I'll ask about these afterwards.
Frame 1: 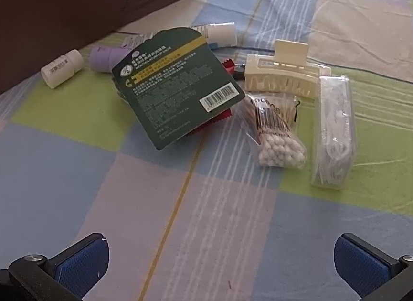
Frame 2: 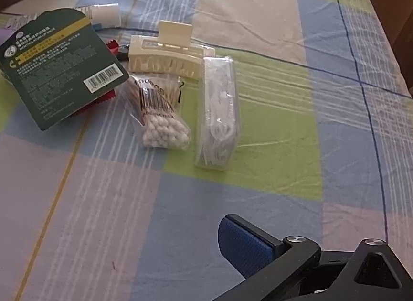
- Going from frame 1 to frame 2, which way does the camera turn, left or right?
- right
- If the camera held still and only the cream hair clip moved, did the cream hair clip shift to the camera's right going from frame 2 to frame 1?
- yes
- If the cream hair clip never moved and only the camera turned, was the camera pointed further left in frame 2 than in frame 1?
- no
